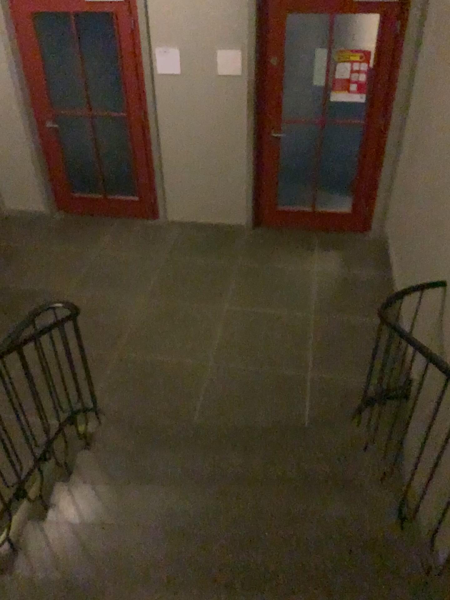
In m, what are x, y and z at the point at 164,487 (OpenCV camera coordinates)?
(-0.29, 0.94, 2.45)

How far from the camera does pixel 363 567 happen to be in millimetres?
1951

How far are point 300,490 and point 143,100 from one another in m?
3.72

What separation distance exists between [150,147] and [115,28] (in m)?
1.06

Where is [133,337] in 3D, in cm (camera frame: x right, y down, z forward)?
(-71, 34, 393)

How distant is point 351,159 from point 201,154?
56.1 inches

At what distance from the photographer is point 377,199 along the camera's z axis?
483cm

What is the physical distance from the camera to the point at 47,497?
233 centimetres

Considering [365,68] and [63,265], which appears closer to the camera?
[365,68]

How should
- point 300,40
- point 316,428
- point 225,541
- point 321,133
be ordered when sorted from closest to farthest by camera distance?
1. point 225,541
2. point 316,428
3. point 300,40
4. point 321,133

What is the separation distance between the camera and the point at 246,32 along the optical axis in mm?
4234

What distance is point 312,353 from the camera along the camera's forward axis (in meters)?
3.78

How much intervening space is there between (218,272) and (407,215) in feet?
5.57

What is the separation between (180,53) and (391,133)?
1985 millimetres

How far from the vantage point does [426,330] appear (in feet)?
10.4

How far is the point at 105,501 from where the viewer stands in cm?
232

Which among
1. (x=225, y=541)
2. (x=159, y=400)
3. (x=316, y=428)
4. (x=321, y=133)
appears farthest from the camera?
(x=321, y=133)

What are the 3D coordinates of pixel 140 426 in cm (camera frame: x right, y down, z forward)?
(-51, 82, 309)

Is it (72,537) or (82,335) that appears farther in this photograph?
(82,335)

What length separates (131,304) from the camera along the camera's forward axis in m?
4.25

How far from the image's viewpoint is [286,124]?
15.3 feet

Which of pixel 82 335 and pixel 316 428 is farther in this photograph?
pixel 82 335

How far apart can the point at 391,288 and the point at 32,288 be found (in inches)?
123
